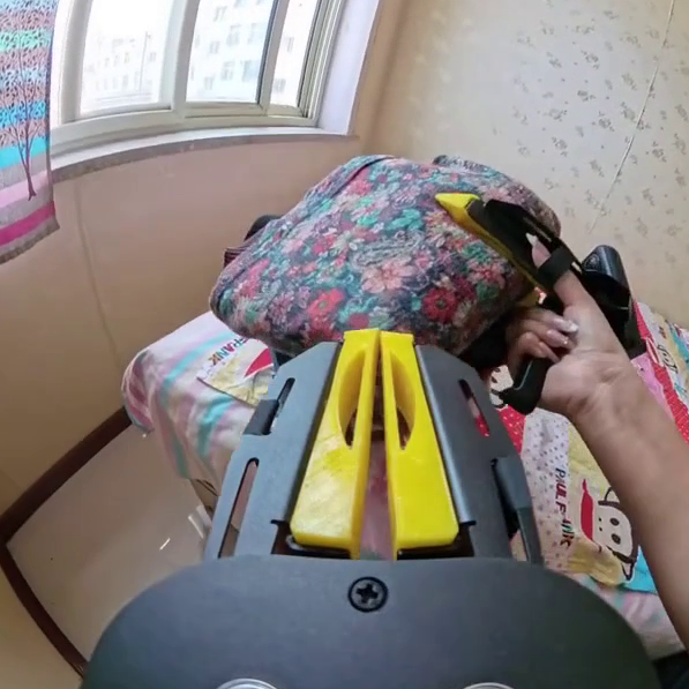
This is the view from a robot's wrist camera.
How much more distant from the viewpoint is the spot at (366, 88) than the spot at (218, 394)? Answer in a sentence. I'd say 98.8 centimeters.
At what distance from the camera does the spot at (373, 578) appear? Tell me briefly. 4.8 centimeters or so.
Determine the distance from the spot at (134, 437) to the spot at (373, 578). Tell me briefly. Somewhere around 141.7 centimeters.
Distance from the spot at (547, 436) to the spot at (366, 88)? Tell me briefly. Around 194.0 centimeters, point to point.
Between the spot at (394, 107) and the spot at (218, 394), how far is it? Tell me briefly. ~196.4 centimeters
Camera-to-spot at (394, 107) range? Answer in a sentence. I'd say 166.6 centimeters.
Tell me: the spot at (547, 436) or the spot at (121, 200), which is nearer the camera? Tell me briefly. The spot at (547, 436), by the look of it.
